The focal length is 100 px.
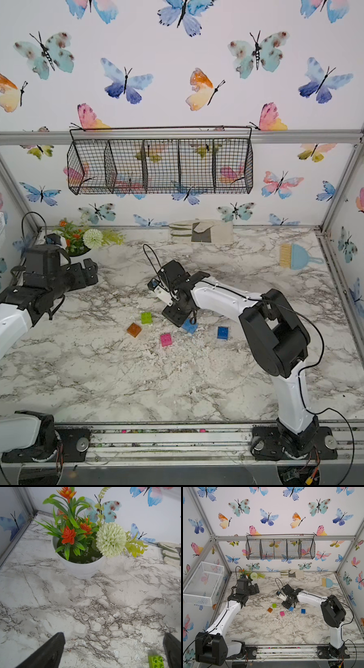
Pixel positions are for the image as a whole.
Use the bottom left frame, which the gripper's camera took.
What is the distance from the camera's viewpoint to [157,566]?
37.0 centimetres

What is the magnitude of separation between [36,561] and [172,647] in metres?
0.387

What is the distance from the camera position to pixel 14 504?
0.430m

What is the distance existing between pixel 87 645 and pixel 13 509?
1.625ft

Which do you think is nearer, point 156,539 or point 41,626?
point 41,626

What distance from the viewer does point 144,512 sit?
1.177ft

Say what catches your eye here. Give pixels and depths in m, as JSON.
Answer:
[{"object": "potted plant", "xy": [82, 565], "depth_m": 0.224}]

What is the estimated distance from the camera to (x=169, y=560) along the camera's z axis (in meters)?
0.379

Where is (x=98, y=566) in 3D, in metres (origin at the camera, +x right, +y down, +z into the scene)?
(0.022, -0.026, 0.258)

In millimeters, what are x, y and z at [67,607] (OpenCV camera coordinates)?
(-60, 79, 305)

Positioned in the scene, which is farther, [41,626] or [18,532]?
[18,532]

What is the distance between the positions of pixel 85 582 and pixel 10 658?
0.231m

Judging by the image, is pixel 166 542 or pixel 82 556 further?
pixel 166 542

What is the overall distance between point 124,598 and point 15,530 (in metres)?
0.470

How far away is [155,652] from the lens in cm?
25.1

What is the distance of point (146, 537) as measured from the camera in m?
0.434

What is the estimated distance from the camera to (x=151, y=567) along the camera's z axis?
36.7 centimetres

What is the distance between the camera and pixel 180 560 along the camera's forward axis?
0.380 meters
